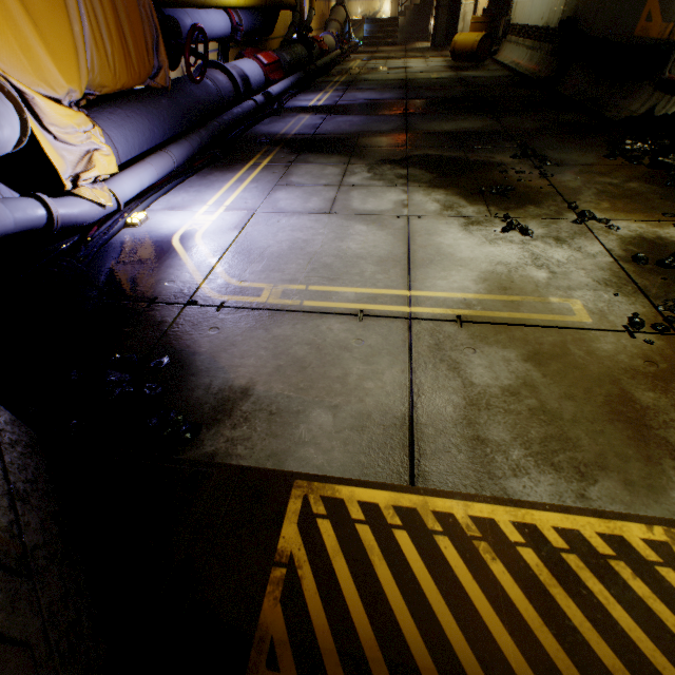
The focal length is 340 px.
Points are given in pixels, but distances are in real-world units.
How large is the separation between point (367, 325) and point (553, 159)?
3.86 metres

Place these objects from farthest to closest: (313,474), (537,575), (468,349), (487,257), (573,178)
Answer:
1. (573,178)
2. (487,257)
3. (468,349)
4. (313,474)
5. (537,575)

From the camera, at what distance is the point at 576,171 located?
3838 millimetres

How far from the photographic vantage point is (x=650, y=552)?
1144 mm

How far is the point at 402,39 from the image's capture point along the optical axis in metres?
22.3

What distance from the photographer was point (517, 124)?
5.44 metres

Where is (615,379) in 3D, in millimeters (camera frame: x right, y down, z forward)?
(1408, 211, 1710)

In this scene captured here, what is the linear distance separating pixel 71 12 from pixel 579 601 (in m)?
5.44

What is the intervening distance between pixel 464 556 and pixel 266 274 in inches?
82.1

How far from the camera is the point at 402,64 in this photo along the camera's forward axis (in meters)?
12.3

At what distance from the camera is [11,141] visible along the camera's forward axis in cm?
197

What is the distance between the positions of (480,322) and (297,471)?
1392mm

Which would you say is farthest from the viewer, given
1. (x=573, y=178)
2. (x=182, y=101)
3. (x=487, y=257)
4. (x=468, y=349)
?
(x=182, y=101)

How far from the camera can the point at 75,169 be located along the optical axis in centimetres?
303

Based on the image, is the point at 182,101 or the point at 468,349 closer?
the point at 468,349

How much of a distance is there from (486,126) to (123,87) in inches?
204

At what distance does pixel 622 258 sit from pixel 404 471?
7.95 ft

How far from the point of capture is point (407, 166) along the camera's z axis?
4.20 meters

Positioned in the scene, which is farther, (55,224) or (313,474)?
(55,224)

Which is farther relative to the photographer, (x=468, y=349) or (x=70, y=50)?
(x=70, y=50)

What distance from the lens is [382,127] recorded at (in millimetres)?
5691

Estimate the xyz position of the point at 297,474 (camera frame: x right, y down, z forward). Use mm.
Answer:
(-164, 566, 1397)

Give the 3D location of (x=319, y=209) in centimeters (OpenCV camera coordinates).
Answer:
(-18, -128, 336)
